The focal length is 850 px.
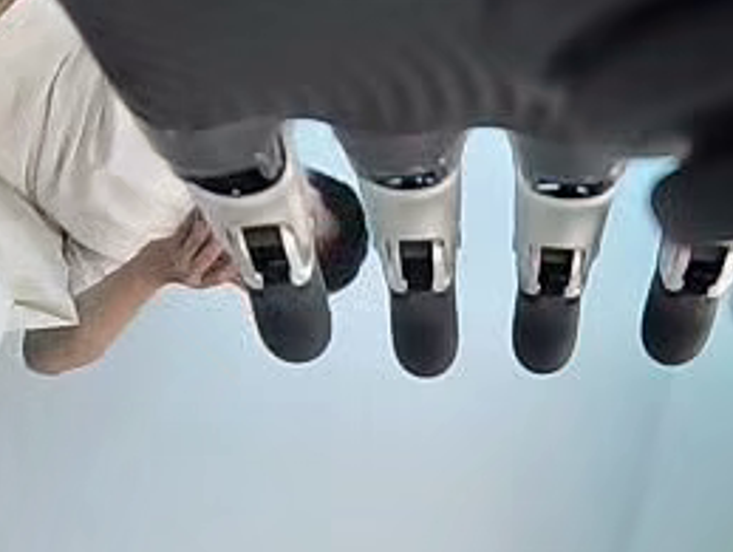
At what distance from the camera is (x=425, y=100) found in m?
0.088

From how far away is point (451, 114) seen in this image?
89 millimetres

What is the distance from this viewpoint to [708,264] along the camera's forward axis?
14.5cm

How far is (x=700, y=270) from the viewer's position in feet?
0.479

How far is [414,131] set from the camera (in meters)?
0.097

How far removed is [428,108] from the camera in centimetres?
8.9

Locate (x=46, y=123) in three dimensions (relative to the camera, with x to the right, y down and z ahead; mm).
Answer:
(-333, -158, 1049)

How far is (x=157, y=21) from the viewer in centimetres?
9.3

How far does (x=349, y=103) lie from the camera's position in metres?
0.092

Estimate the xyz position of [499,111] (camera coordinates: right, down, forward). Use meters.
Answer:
(0.013, -0.016, 0.085)

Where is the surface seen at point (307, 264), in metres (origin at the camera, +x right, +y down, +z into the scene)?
(-0.009, -0.002, 0.156)

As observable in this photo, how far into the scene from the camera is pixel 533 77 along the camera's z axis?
0.076m
